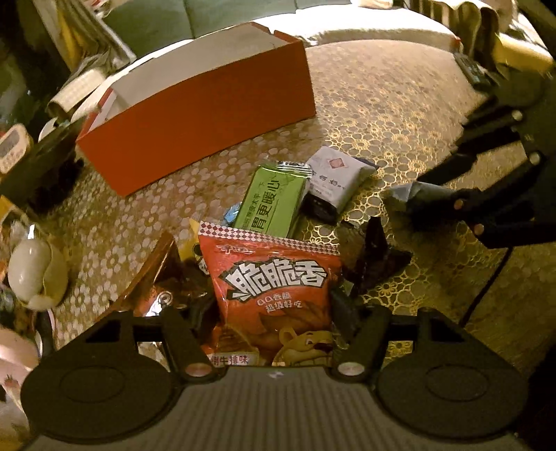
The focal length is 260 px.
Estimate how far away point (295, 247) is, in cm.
16.4
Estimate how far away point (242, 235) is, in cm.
16.3
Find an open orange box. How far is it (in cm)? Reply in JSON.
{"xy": [201, 117], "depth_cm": 26.2}
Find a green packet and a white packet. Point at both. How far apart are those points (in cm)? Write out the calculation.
Green packet: pixel (269, 201), depth ≈ 20.8 cm
White packet: pixel (335, 177), depth ≈ 22.6 cm
Gap in the image plane ≈ 6.4 cm
Depth gap = 22.6 - 20.8 = 1.8 cm
Total distance = sqrt(gap in the image plane^2 + depth gap^2) = sqrt(6.4^2 + 1.8^2) = 6.6 cm
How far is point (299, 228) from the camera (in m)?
0.226
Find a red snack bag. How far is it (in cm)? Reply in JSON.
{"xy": [274, 288], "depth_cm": 13.5}
